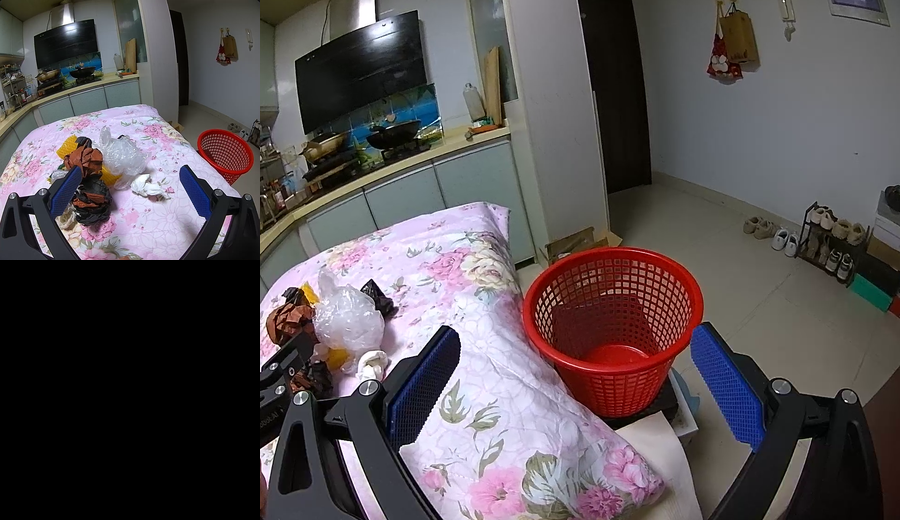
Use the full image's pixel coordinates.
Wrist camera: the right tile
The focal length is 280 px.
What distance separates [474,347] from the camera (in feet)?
0.83

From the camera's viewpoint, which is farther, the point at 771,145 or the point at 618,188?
the point at 618,188

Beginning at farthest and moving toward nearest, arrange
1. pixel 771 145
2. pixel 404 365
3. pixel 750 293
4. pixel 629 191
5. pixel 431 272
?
pixel 629 191
pixel 771 145
pixel 750 293
pixel 431 272
pixel 404 365

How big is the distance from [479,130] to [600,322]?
115.1cm

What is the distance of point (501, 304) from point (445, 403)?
0.13 meters

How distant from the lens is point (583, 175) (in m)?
1.20

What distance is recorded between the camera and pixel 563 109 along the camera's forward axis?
1017mm

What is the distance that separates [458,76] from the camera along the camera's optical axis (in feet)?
4.49

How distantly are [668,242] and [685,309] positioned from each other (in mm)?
1347

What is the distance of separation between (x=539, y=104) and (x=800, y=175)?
1.53 m

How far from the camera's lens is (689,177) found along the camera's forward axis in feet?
7.03

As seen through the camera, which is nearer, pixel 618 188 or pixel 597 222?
pixel 597 222

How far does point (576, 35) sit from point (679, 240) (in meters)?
1.23

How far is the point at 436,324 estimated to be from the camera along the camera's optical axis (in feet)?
0.93

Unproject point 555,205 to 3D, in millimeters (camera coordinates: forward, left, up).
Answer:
(1203, 104, 232)

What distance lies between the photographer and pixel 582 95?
3.362 feet

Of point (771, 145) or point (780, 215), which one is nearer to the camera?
point (771, 145)

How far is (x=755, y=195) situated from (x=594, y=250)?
5.841 feet

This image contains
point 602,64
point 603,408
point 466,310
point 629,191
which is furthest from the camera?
point 629,191

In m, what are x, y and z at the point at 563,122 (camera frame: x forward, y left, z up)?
(1.045, 0.066, 0.550)

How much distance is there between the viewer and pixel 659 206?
6.711ft

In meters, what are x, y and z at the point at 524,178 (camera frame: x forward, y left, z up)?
(1.262, 0.255, 0.376)

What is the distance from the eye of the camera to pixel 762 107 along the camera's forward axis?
130.0 cm
